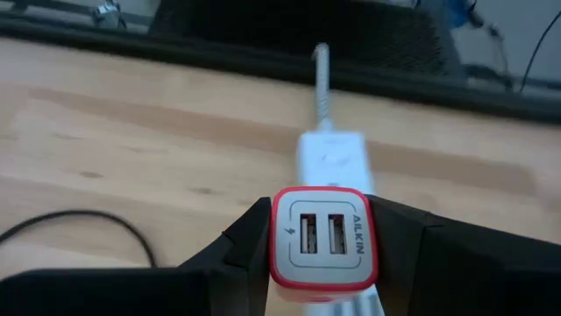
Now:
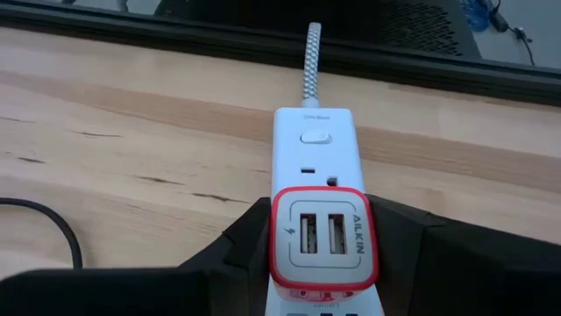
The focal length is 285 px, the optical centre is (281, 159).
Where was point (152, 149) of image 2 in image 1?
[195, 163]
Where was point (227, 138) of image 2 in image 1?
[259, 152]
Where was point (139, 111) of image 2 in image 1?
[179, 128]
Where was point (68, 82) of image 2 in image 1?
[110, 101]
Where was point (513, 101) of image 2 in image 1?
[489, 116]
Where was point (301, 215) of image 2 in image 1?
moved
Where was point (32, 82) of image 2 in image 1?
[77, 102]
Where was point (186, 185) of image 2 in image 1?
[229, 195]
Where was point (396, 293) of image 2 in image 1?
on the gripper
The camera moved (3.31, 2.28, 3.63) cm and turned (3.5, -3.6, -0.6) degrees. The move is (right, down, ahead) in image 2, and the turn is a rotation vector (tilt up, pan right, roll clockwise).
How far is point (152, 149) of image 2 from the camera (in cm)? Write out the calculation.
Same point in image 1: (195, 163)
Lens distortion: small
Without the rotation = (195, 163) rotated by (-3.5, 3.6, 0.6) degrees = (214, 179)
Disparity in x = 214 - 152 = 62 px
Pixels from centre = 214 - 281 = -67 px
Depth = (focal length × move right - pixels from centre × move ahead) / disparity = (285 × 3.31 - (-67) × 3.63) / 62 = (943.35 - (-243.21)) / 62 = 1186.56 / 62 = 19.1 cm
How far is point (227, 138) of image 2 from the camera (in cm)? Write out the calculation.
Same point in image 1: (259, 152)
Lens distortion: small
Without the rotation = (259, 152) rotated by (-3.5, 3.6, 0.6) degrees = (277, 169)
Disparity in x = 277 - 227 = 50 px
Pixels from centre = 277 - 281 = -4 px
Depth = (focal length × move right - pixels from centre × move ahead) / disparity = (285 × 3.31 - (-4) × 3.63) / 50 = (943.35 - (-14.52)) / 50 = 957.87 / 50 = 19.2 cm
